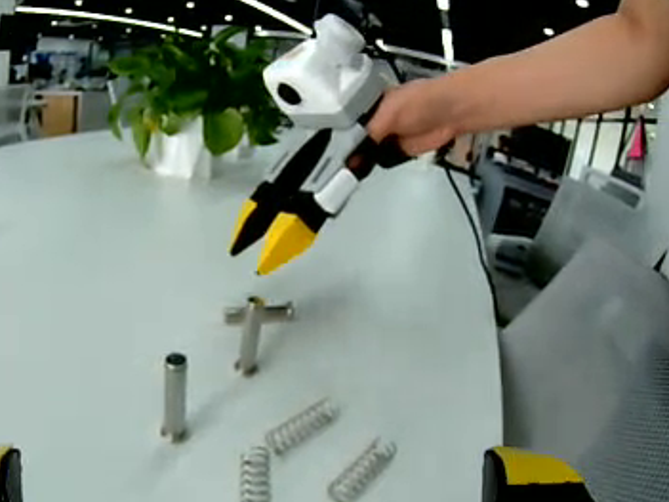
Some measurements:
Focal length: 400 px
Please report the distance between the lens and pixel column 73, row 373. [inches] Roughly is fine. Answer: The camera is 9 inches from pixel column 73, row 373.
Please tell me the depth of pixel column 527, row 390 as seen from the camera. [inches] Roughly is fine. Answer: 13 inches from the camera.
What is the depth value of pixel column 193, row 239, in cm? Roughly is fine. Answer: Depth: 46 centimetres.
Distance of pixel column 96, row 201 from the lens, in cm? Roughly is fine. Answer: Approximately 52 centimetres.
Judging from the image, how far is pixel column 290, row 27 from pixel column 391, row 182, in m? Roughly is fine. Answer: It's about 5.88 metres.
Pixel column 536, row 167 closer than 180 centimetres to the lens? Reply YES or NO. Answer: NO
